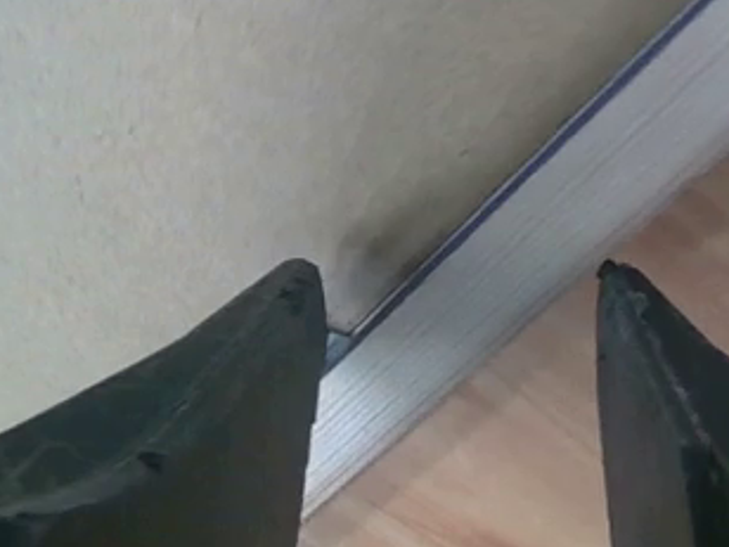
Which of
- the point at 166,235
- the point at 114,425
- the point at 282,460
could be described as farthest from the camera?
the point at 166,235

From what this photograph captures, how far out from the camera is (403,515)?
0.648 feet

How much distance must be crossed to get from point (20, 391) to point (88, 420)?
122 mm

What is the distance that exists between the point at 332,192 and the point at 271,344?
0.04m

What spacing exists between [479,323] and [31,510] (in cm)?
9.2

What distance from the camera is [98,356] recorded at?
0.642ft

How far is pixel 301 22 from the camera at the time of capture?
145 millimetres

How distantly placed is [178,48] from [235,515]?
0.252ft

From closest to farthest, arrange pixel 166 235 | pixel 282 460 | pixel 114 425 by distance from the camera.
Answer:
pixel 114 425 → pixel 282 460 → pixel 166 235

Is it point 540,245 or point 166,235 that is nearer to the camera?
point 540,245

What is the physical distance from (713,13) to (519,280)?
4.7 centimetres

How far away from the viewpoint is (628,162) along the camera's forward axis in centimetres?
12.9

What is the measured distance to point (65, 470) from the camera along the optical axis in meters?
0.08

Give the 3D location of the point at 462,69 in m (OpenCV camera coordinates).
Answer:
(0.014, -0.029, 0.141)

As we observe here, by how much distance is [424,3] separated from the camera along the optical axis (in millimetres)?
137

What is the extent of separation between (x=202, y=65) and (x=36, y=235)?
0.05 m

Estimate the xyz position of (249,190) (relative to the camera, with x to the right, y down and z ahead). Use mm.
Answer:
(-18, -13, 164)

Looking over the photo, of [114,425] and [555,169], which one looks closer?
[114,425]

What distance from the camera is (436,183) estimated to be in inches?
5.95

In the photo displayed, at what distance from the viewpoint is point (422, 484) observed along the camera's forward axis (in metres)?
0.19

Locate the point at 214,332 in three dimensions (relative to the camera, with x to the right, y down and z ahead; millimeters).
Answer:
(-16, 6, 117)

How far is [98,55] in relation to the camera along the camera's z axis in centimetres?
16.1
